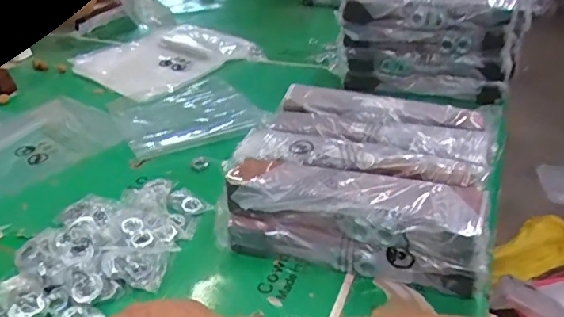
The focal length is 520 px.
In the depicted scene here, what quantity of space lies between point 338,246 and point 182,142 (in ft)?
1.209

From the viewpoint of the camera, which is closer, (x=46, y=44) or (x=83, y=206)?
(x=83, y=206)

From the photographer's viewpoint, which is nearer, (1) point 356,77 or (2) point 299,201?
(2) point 299,201

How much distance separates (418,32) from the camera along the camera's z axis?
3.019 feet

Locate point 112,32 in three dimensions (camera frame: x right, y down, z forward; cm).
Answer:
(-42.2, -31.5, 128.6)

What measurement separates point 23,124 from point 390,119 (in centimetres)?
64.5

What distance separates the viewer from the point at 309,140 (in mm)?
683

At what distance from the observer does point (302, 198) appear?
60.9cm

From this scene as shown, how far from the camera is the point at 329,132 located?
0.714 meters

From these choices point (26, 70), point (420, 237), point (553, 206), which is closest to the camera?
point (420, 237)

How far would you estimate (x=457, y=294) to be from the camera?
22.94 inches

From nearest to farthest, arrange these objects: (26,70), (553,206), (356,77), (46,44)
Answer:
1. (356,77)
2. (26,70)
3. (46,44)
4. (553,206)

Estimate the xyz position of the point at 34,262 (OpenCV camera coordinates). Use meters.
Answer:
(-0.300, 0.126, 0.625)

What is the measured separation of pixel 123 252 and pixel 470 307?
41.2 cm

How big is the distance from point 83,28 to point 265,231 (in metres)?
0.932

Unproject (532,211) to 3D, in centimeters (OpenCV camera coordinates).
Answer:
(72.7, 15.3, 149.6)

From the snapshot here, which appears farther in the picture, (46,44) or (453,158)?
(46,44)

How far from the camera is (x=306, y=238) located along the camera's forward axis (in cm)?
62.0

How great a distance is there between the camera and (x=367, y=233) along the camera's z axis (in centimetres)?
58.8

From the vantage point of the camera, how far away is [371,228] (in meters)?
0.583

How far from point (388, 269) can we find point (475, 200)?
0.415 feet

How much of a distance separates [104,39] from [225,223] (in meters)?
0.830

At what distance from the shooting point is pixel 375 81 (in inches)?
39.51
